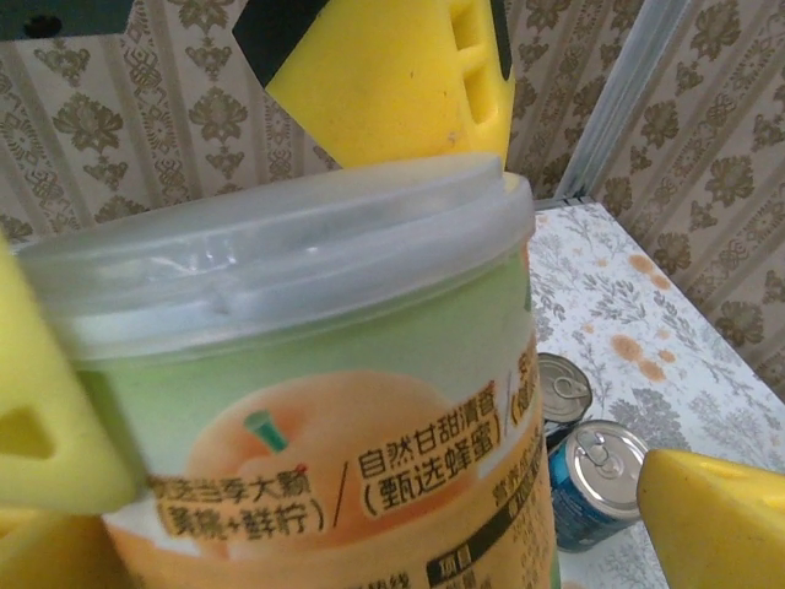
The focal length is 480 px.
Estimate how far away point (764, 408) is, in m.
0.593
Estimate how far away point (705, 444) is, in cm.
54.9
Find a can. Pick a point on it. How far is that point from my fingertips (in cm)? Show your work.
Where the fingertips would meet: at (402, 476), depth ≈ 9.3 cm
Can: at (595, 465), depth ≈ 40.1 cm
Forward = object depth - fingertip depth = 40.1 - 9.3 = 30.8 cm
Right of the fingertips ≈ 16.7 cm
Down from the fingertips ≈ 10.9 cm
Straight-line distance = √(forward² + right² + down²) = √(30.8² + 16.7² + 10.9²) = 36.7 cm
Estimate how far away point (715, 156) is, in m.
0.648
